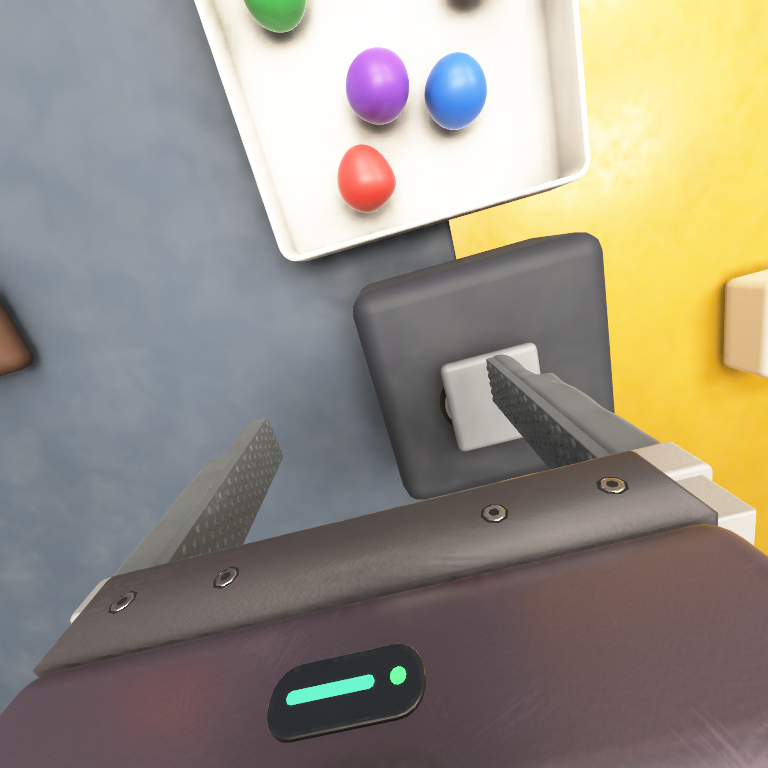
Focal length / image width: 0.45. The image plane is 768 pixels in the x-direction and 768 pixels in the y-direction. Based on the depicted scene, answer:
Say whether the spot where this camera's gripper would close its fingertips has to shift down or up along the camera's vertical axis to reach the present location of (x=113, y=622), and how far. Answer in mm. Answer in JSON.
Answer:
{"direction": "down", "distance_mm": 29}

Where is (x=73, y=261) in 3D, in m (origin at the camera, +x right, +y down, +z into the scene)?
(-0.253, -0.100, 0.301)

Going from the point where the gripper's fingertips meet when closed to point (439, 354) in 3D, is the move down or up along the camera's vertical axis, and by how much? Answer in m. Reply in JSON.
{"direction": "up", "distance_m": 0.032}

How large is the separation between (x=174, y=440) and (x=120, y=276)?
152 millimetres

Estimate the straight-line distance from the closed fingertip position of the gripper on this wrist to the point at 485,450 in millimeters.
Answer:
108

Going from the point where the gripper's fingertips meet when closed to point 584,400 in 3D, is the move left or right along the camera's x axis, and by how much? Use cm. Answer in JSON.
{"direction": "right", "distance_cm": 6.4}

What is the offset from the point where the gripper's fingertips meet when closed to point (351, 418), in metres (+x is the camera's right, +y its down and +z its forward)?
(-0.029, 0.020, 0.166)

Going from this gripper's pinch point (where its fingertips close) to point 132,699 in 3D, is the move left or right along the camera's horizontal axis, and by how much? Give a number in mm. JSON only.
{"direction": "left", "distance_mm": 32}

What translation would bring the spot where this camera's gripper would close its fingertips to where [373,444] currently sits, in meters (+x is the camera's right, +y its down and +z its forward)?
(-0.009, 0.046, 0.175)

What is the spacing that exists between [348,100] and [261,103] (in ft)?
0.222

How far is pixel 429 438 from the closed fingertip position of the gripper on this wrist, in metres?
0.080

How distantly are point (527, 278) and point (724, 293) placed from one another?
141.7cm

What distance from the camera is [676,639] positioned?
4.0 cm

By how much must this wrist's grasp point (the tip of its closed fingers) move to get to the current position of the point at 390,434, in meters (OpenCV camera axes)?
(0.006, 0.023, 0.074)

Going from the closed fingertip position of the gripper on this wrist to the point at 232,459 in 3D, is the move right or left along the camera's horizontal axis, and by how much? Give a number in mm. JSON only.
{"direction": "left", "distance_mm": 58}

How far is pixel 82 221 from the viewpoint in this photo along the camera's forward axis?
0.292 m

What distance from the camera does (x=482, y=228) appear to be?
110.9cm

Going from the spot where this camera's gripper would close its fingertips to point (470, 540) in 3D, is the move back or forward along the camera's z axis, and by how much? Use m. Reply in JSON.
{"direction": "back", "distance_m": 0.124}

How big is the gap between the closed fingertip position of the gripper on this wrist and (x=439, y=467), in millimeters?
98

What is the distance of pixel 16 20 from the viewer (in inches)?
9.89
